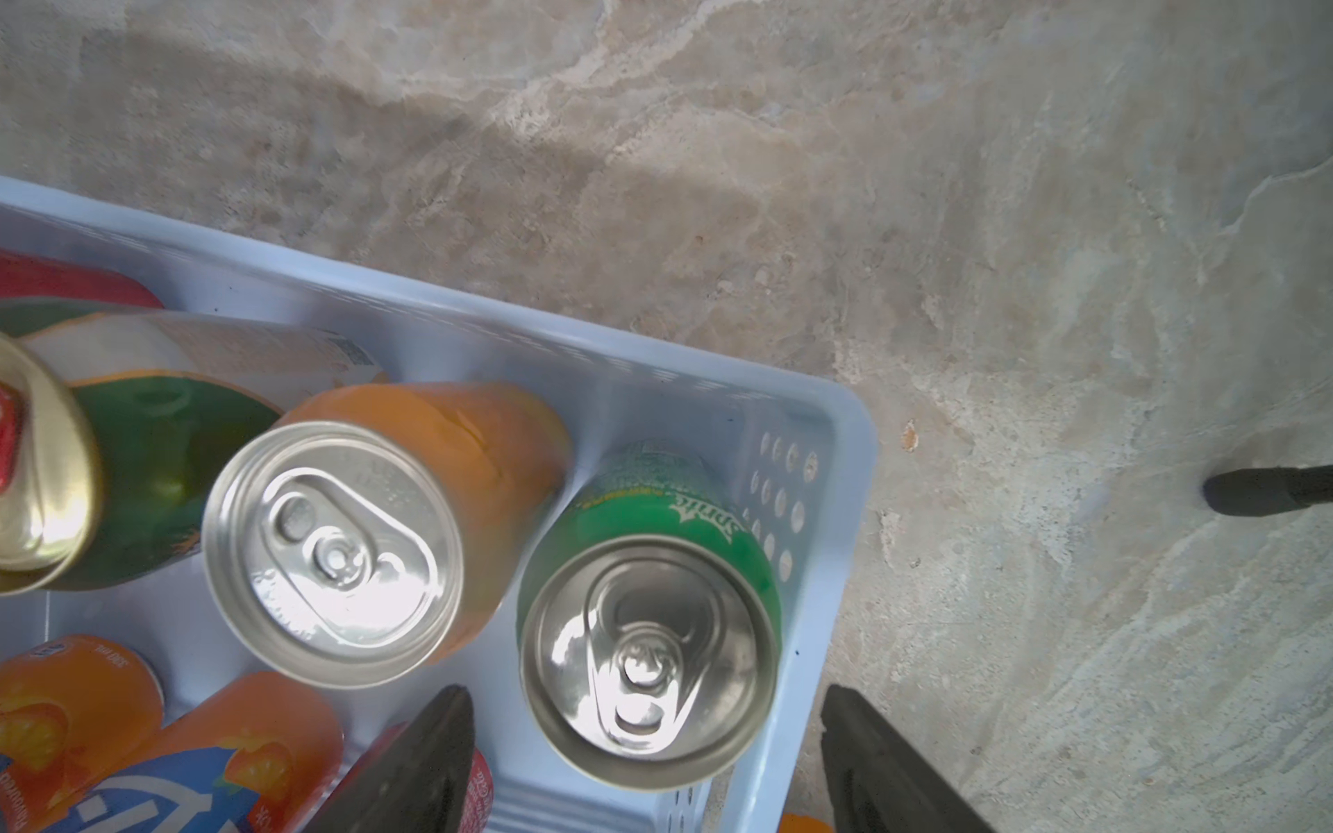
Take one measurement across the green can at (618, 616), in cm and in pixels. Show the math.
Actual size ≈ 5.6 cm
Opposite edges: (518, 616), (780, 616)
Size in pixels = 780 − 518 = 262 px
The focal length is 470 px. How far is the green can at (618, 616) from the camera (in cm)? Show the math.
Distance from the camera = focal length × actual size / size in pixels = 470 × 5.6 / 262 = 10.0 cm
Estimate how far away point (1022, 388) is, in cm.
20.4
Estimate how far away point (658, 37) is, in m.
0.191
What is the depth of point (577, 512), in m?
0.111
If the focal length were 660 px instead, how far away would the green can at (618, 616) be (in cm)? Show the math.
Distance from the camera = focal length × actual size / size in pixels = 660 × 5.6 / 262 = 14.1 cm
